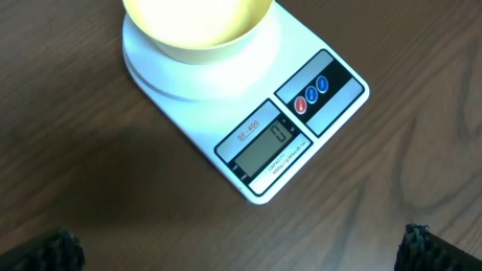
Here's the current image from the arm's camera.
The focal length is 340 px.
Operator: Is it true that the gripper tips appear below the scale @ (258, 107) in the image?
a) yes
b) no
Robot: a) yes
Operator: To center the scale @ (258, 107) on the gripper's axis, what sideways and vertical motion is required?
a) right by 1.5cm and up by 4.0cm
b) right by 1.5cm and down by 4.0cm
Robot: b) right by 1.5cm and down by 4.0cm
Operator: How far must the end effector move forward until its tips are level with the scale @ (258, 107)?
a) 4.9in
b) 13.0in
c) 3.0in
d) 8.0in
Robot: d) 8.0in
